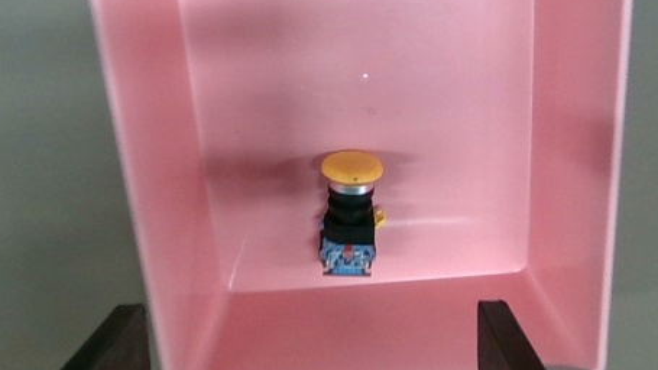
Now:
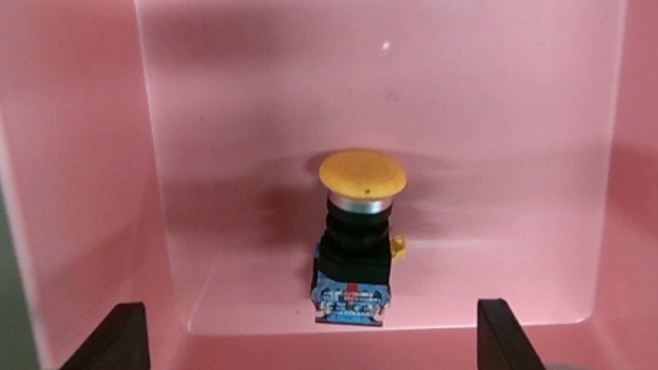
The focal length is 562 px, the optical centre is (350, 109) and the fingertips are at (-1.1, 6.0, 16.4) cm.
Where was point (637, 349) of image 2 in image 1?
[554, 287]
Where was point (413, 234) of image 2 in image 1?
[390, 209]
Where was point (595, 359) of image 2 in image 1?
[529, 300]
